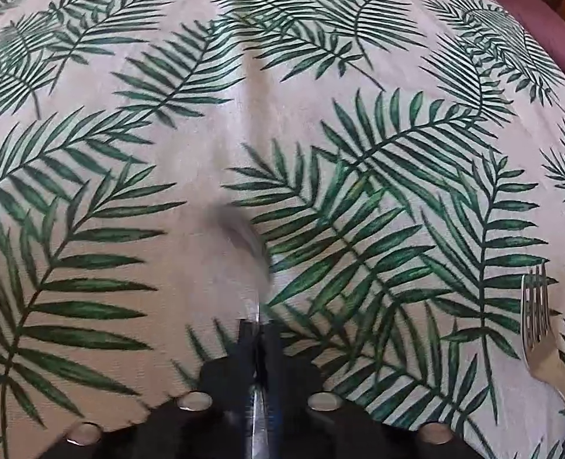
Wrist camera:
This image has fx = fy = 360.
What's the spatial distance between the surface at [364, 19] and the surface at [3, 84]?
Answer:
Roughly 10.9 in
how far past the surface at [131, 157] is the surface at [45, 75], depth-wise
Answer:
Roughly 1.0 in
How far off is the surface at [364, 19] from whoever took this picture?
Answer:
Roughly 9.7 in
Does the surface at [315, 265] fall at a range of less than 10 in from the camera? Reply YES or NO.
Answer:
YES
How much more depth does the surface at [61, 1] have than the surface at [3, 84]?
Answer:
Roughly 2.3 in
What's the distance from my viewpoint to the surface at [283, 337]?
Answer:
Roughly 5.1 in
